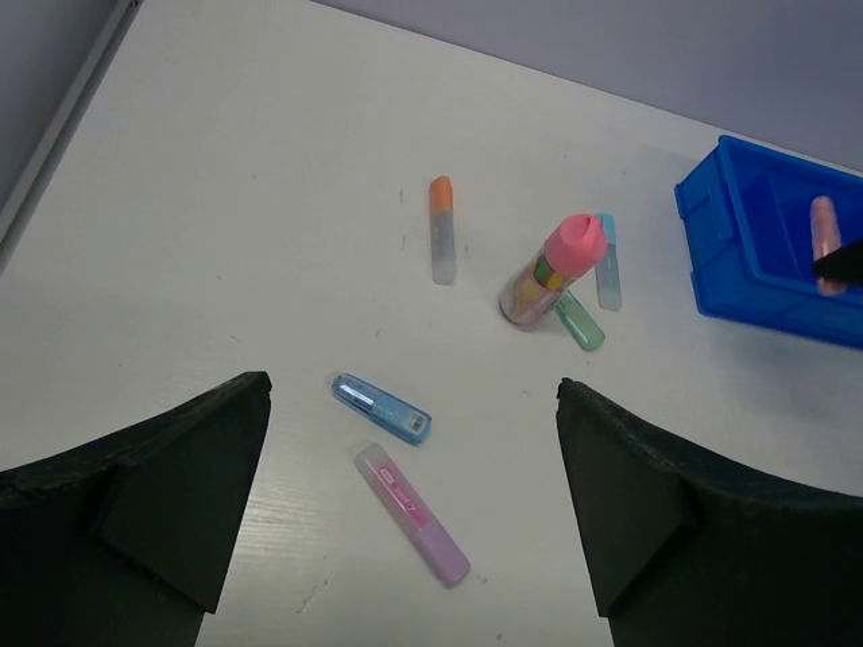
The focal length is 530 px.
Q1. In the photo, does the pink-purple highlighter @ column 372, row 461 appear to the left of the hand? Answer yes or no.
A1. yes

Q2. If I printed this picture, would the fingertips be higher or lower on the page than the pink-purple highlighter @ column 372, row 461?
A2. higher

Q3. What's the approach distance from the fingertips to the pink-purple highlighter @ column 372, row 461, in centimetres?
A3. 9.4 centimetres

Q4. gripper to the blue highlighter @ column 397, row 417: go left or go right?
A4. left

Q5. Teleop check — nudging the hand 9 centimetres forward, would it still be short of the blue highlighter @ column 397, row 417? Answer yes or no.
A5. yes

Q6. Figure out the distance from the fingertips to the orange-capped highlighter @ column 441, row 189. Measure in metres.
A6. 0.412 metres

